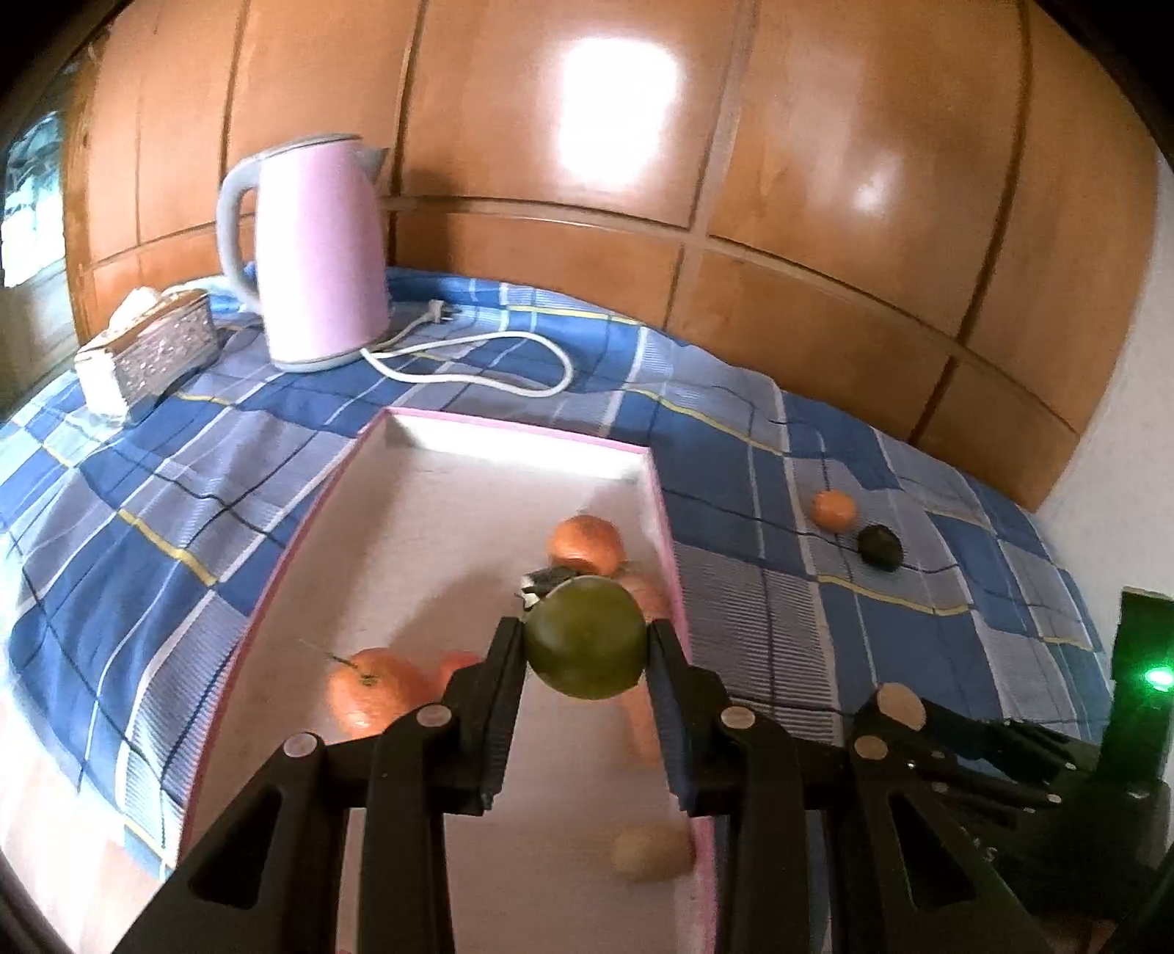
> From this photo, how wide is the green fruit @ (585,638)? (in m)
~0.031 meters.
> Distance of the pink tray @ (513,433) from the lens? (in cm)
~29.4 centimeters.
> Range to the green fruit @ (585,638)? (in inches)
~4.1 inches.
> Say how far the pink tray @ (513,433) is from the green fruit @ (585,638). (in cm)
~21.1 centimeters.
